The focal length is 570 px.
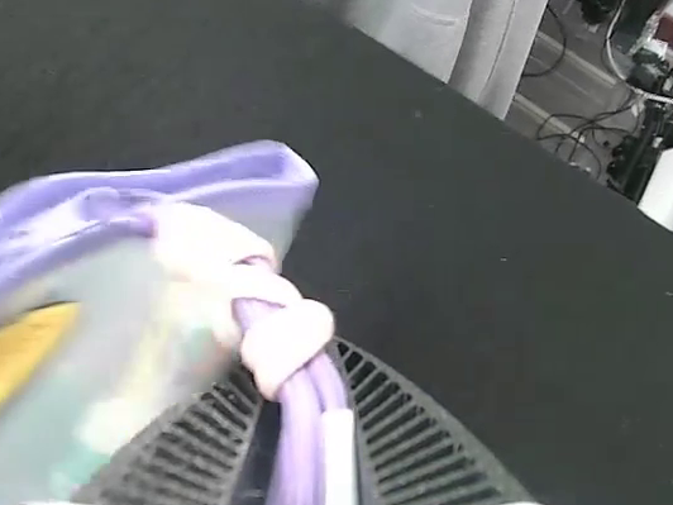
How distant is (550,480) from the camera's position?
35.6cm

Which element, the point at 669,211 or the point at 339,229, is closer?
the point at 339,229

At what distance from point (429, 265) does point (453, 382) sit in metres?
0.081

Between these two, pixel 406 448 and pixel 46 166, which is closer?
pixel 406 448

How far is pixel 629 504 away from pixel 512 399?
0.311ft

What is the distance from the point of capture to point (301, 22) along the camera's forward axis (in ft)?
1.482

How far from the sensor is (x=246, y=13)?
0.446 metres

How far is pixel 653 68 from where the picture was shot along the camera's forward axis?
1.213 m

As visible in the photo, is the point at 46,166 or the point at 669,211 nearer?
the point at 46,166

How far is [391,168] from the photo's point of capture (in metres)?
0.417

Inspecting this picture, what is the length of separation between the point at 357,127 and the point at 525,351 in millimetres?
199

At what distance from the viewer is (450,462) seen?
0.303 feet

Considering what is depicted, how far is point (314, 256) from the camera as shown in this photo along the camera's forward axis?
0.384m

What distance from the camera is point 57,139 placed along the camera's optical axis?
0.384 m

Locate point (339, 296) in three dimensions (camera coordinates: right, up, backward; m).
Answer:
(0.002, -0.029, -0.376)

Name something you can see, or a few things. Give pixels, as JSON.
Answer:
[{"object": "pouch", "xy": [113, 281]}]

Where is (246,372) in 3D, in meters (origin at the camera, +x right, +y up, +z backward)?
(-0.018, -0.024, -0.116)

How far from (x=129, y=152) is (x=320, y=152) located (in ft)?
0.427
